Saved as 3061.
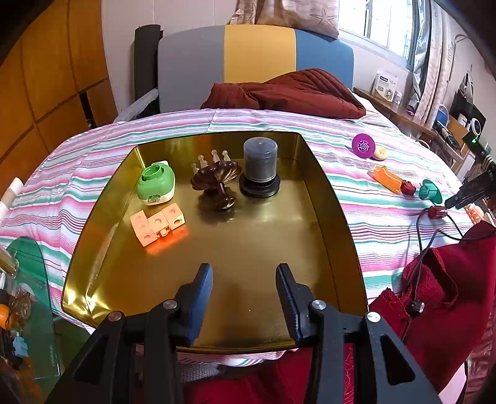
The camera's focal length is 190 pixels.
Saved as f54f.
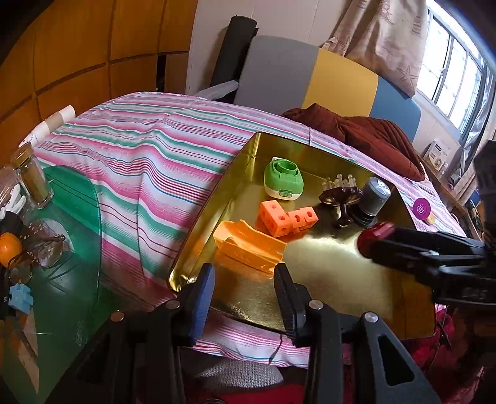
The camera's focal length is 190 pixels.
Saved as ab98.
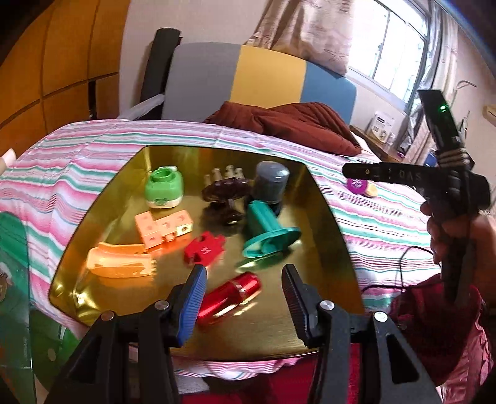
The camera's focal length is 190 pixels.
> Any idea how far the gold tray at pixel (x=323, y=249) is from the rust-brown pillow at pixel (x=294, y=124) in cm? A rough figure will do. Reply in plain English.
Measured in 3D, the distance from the gold tray at pixel (x=323, y=249) to the rust-brown pillow at pixel (x=294, y=124) is 43 cm.
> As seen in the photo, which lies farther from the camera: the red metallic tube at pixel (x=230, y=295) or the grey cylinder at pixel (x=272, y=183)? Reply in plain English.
For the red metallic tube at pixel (x=230, y=295) versus the grey cylinder at pixel (x=272, y=183), the deeper object is the grey cylinder.
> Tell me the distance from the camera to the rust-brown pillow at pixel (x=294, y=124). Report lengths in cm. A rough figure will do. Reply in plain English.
The z-distance from the camera to the rust-brown pillow at pixel (x=294, y=124) is 51 cm.
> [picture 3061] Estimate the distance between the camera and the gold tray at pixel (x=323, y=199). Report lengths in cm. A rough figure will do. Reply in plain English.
The picture puts the gold tray at pixel (x=323, y=199) at a depth of 21 cm.
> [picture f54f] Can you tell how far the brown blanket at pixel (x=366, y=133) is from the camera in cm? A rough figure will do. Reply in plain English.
From where the picture was taken, the brown blanket at pixel (x=366, y=133) is about 48 cm away.
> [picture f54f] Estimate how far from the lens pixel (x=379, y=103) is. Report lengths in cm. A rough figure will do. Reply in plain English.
In camera coordinates, pixel (x=379, y=103) has a depth of 72 cm.
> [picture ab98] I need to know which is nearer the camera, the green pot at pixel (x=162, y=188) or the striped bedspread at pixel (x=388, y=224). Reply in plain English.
From the camera's viewpoint, the closer of the green pot at pixel (x=162, y=188) and the striped bedspread at pixel (x=388, y=224) is the green pot.
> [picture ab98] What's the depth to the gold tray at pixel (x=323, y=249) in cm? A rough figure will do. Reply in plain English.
The gold tray at pixel (x=323, y=249) sits 22 cm from the camera.
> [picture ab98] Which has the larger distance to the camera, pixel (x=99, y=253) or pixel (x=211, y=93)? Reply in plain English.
Between pixel (x=211, y=93) and pixel (x=99, y=253), the one that lies farther from the camera is pixel (x=211, y=93).
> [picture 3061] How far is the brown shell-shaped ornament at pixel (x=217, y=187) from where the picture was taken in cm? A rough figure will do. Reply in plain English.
Seen from the camera, the brown shell-shaped ornament at pixel (x=217, y=187) lies at a depth of 23 cm.
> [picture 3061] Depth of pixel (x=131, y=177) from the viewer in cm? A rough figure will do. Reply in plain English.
In camera coordinates, pixel (x=131, y=177) has a depth of 26 cm.
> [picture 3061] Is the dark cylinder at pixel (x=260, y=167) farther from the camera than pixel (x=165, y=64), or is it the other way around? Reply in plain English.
Between the dark cylinder at pixel (x=260, y=167) and pixel (x=165, y=64), the one lying at greater depth is pixel (x=165, y=64).
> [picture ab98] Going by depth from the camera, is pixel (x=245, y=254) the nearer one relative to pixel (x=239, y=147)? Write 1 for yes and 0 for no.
1
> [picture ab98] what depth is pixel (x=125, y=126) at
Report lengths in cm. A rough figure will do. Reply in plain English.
Pixel (x=125, y=126) is at a depth of 44 cm.
